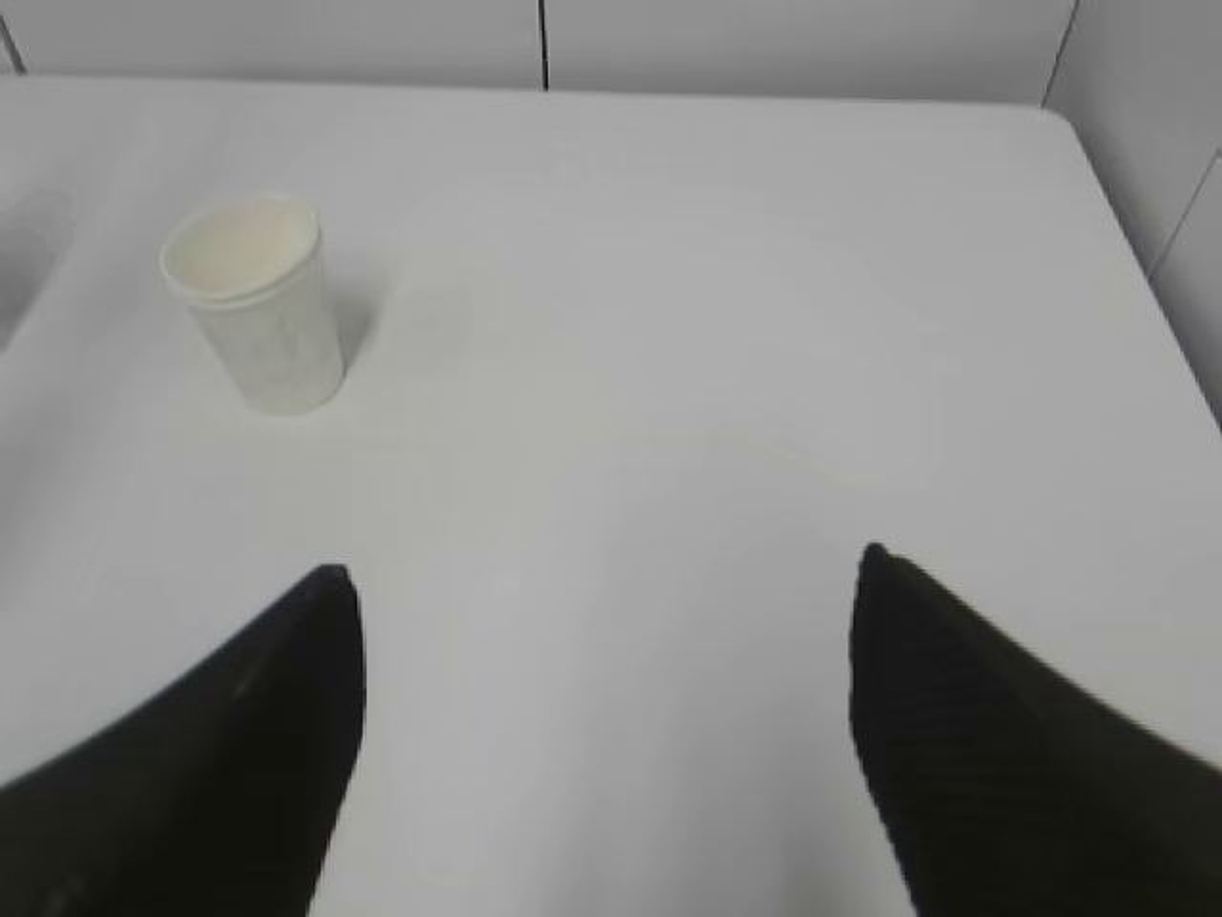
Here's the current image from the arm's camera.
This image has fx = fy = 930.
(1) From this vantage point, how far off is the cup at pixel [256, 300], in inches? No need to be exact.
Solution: That's 17 in.
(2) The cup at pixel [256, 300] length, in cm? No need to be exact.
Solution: Around 11 cm long.
